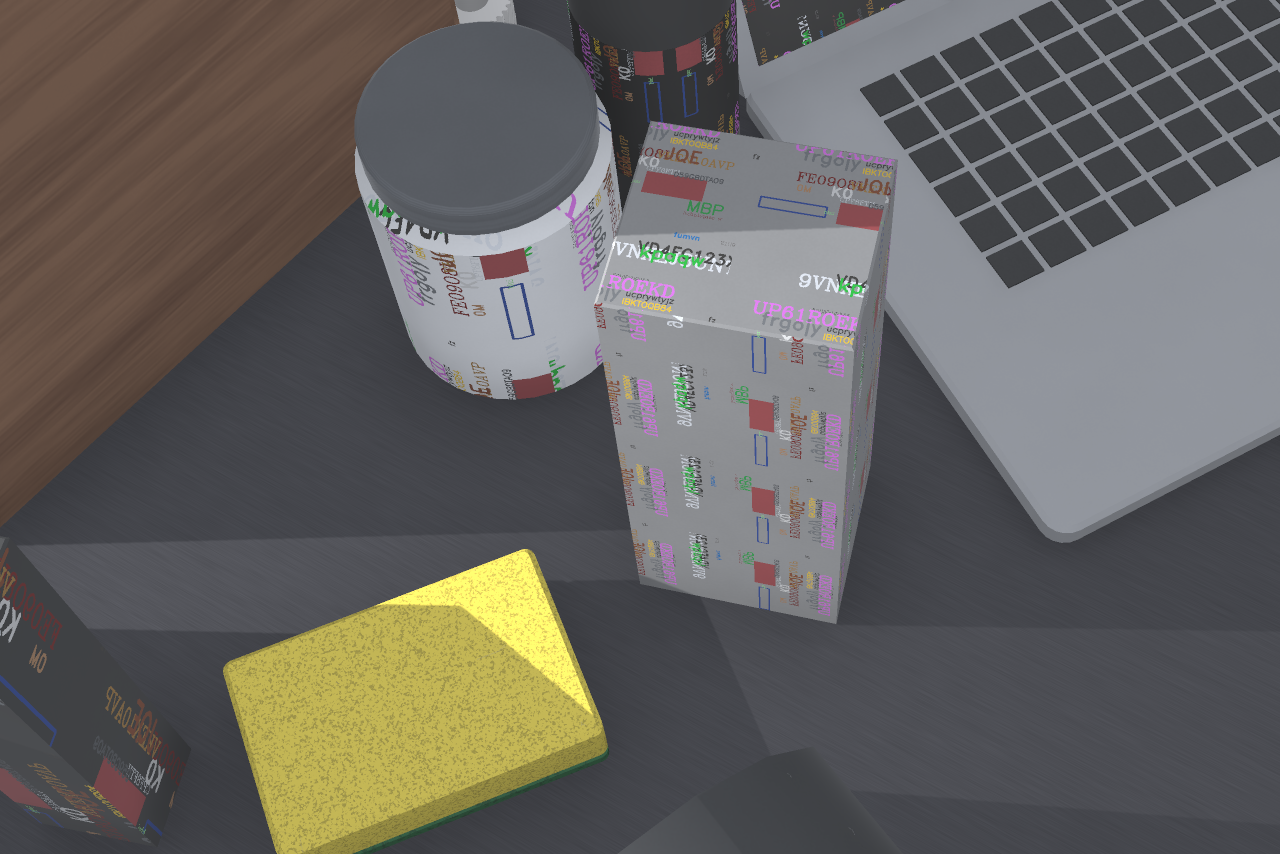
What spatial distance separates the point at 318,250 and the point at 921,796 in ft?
1.06

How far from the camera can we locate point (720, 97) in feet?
2.21

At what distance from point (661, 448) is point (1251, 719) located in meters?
0.23

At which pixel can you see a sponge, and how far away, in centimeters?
(415, 711), 61.6 centimeters

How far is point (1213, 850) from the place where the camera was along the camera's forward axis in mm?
604

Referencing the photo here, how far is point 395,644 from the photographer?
2.059ft

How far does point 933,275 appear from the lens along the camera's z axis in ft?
2.31

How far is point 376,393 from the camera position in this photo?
710 mm

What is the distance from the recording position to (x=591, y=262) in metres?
0.65

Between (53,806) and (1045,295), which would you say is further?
(1045,295)

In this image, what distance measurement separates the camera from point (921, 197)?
2.371 feet

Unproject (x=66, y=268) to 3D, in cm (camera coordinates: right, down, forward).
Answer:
(-20.0, -5.5, 63.9)

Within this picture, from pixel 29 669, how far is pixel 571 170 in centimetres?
23.1

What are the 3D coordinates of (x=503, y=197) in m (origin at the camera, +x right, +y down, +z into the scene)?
(-0.045, -0.075, 0.599)

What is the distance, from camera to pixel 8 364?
644 mm

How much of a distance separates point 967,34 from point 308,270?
11.33 inches

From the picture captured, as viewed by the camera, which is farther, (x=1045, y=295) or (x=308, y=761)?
(x=1045, y=295)

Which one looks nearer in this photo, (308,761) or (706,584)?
(308,761)
